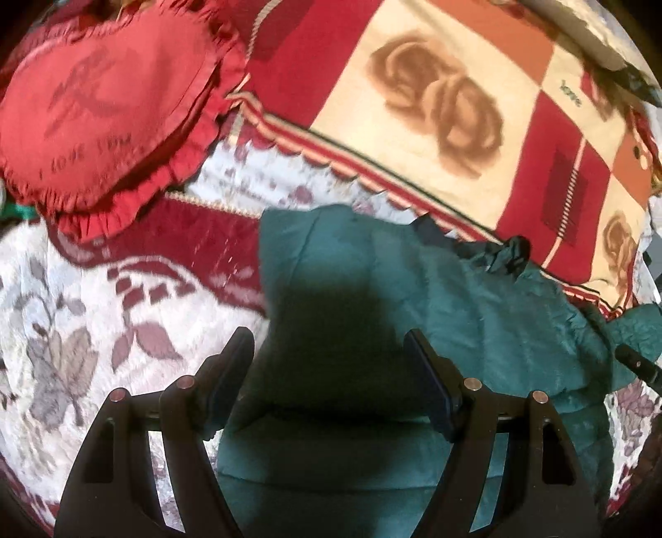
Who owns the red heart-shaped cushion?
The photo doesn't show who owns the cushion.

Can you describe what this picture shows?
Black gripper fingers are over a green quilted garment lying on patterned bedding, with a checked rose-print fabric and a red heart-shaped cushion nearby.

Next, the distance between the dark green quilted jacket at <475, 314> and point <262, 443>. No need to be exact. Reply in plain English.
The distance from the dark green quilted jacket at <475, 314> to point <262, 443> is 0.16 m.

Give the depth of point <476, 319> relative to the camera. No need to be exact. Reply in plain English.
The depth of point <476, 319> is 0.16 m.

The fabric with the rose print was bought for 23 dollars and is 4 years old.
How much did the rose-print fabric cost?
The rose-print fabric cost 23 dollars.

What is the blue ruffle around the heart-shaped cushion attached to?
The ruffle is red, not blue; it runs around the cushion's edge.

Is the distance from the camera to the dark green quilted jacket at <475, 314> smaller than the distance from the camera to point <499, 135>?
Yes.

